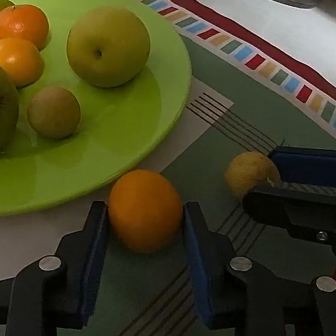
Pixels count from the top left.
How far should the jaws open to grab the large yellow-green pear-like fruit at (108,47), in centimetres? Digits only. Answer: 4.8
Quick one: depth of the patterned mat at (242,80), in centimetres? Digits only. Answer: 20.8
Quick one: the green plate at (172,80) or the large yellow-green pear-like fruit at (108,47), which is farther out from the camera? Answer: green plate
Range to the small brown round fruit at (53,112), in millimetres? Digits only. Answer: 135
